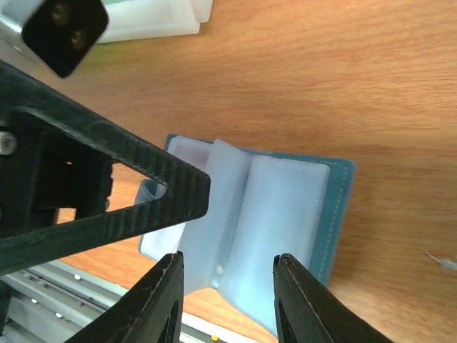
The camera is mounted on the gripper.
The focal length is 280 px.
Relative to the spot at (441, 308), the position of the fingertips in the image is higher.
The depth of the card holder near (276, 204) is 162 mm.
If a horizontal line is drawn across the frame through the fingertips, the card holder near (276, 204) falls above it.
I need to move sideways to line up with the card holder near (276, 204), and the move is 28 mm to the right.
